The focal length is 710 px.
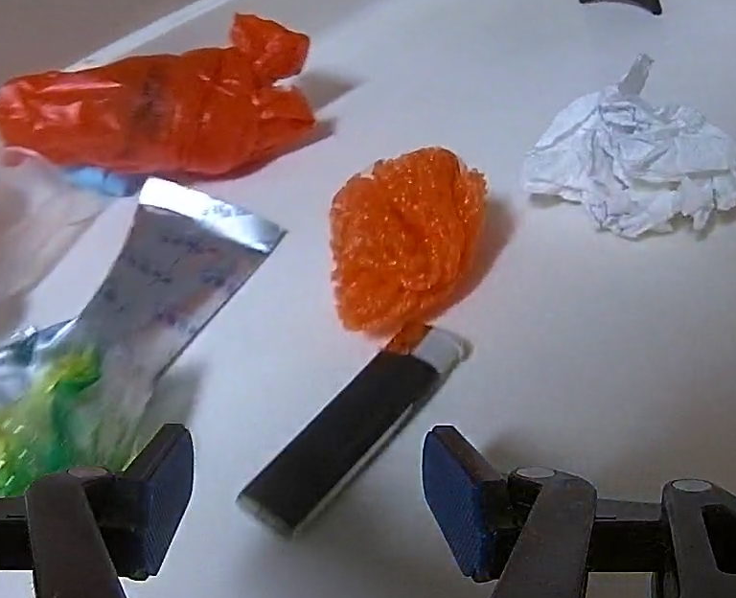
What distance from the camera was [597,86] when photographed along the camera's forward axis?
1.153 ft

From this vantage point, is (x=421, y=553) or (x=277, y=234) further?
(x=277, y=234)

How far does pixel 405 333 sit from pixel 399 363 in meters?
0.01

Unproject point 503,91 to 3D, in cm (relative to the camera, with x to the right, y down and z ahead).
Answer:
(7.3, -10.9, 36.6)

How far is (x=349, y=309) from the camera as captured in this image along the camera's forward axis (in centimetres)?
23.8

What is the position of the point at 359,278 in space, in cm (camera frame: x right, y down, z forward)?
(-0.3, -0.7, 23.7)

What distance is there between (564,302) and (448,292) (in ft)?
0.13

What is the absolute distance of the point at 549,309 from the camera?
238 millimetres

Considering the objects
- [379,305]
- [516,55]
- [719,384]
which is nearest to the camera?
[719,384]

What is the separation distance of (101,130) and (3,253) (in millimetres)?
76

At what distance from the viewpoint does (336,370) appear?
0.780 ft

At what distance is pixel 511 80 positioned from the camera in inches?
14.73

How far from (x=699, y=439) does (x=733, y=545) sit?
119 millimetres

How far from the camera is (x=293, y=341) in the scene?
0.25m

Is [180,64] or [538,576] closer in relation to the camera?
[538,576]

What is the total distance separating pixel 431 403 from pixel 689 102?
0.714 feet

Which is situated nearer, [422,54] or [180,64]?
[180,64]

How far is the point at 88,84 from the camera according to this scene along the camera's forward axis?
305 millimetres

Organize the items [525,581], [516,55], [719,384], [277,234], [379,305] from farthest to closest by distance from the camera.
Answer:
[516,55], [277,234], [379,305], [719,384], [525,581]

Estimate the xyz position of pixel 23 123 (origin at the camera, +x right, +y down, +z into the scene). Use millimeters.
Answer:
(-163, -83, 306)

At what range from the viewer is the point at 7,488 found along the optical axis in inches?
7.24

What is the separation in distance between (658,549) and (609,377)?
0.13m

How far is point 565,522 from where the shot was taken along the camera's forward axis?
8.4cm
